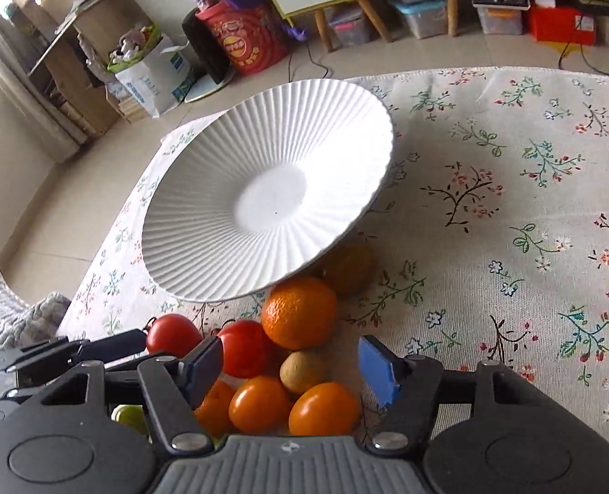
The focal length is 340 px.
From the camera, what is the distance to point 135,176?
3.986 feet

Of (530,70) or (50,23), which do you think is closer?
(530,70)

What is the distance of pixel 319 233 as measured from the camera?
0.190m

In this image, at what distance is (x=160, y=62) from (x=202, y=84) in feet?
0.747

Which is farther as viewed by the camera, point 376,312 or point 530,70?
point 530,70

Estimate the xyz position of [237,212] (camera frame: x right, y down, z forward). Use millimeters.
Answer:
(-54, -28, 270)

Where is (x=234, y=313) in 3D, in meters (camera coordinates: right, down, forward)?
(-0.048, 0.046, 0.228)

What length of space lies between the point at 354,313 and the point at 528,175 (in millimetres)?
148

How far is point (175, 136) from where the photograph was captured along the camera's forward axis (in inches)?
16.97

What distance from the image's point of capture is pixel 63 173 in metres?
1.826

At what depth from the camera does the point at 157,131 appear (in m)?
1.351

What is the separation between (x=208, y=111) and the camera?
1213mm

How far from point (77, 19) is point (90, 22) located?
0.078 meters

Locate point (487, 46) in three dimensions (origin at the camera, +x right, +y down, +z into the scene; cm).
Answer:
(55.2, -60.5, 78.0)

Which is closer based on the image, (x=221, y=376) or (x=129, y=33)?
(x=221, y=376)

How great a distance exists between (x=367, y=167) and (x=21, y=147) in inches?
93.94

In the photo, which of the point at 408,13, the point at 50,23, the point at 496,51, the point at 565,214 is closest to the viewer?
the point at 565,214

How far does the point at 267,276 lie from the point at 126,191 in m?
1.222

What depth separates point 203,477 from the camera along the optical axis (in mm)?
44

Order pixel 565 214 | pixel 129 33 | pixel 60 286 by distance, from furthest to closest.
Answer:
pixel 129 33 → pixel 60 286 → pixel 565 214

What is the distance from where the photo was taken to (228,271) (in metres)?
0.211

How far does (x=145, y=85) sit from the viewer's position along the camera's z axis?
1.282 meters

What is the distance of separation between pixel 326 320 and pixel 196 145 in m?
0.219
